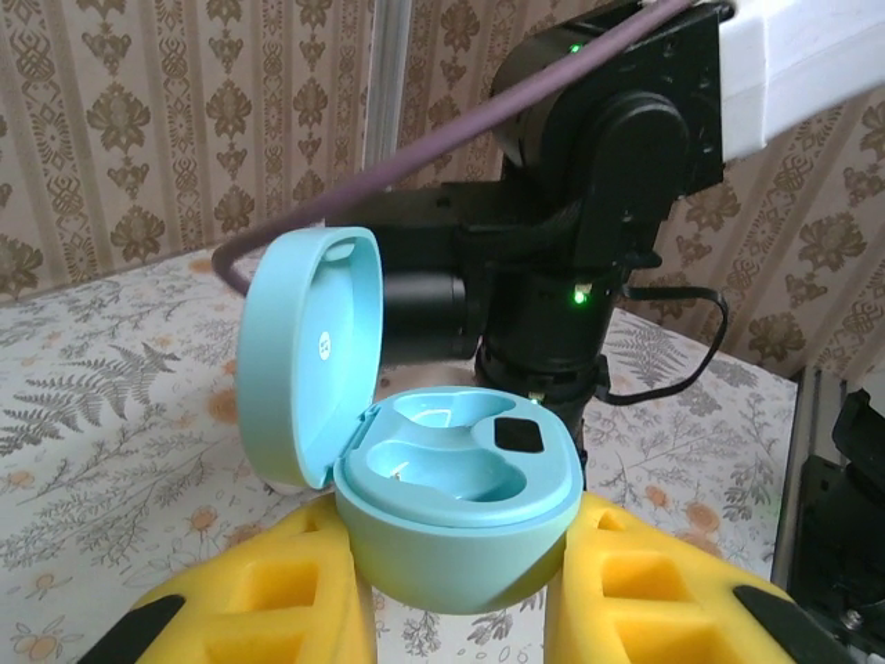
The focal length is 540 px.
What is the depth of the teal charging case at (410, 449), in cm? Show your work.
Actual size ≈ 5.7 cm
Endpoints: (249, 289), (546, 584)
Size in the image = √((546 − 249)² + (584 − 289)²) = 419 px
Depth = focal length × actual size / size in the image = 540 × 5.7 / 419 = 7.3 cm
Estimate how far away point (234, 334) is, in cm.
55.8
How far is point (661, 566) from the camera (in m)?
0.07
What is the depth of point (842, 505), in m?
0.42
